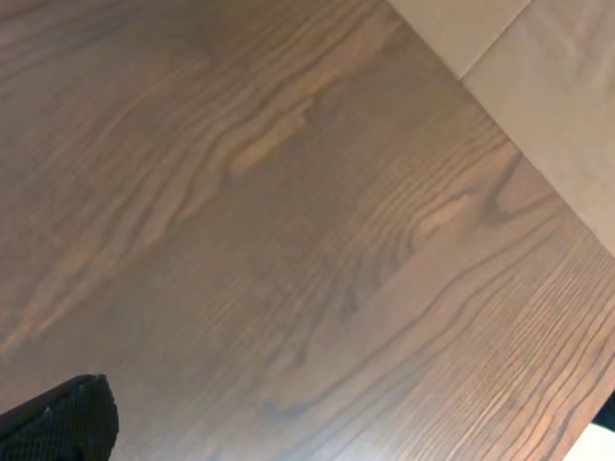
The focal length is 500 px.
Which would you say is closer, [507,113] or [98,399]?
[98,399]

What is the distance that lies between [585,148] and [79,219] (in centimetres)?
49.9

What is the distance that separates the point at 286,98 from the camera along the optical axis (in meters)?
0.529

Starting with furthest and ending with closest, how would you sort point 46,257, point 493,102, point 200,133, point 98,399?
point 493,102 → point 200,133 → point 46,257 → point 98,399

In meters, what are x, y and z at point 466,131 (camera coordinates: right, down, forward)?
(0.184, -0.114, 0.554)

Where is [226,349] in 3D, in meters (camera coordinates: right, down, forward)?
(-0.074, 0.111, 0.472)

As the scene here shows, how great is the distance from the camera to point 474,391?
1.632ft

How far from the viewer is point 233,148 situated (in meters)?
0.510

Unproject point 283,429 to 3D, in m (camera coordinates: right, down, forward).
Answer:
(-0.021, 0.186, 0.465)

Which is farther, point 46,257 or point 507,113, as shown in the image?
point 507,113

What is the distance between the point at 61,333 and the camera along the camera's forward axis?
1.493 feet

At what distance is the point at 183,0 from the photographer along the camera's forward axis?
0.533 m

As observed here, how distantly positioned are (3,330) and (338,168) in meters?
0.339

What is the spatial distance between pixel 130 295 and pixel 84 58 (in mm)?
239

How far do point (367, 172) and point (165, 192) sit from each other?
0.205 m

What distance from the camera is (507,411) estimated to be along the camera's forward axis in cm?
49.9

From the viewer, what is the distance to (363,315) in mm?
496

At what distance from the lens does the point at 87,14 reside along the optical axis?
0.515 m

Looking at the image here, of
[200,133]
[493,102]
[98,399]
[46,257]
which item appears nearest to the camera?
[98,399]

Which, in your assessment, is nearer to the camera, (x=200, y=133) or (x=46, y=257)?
(x=46, y=257)

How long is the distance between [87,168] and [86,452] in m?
0.441

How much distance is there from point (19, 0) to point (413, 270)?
473mm

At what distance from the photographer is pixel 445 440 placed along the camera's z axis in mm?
484
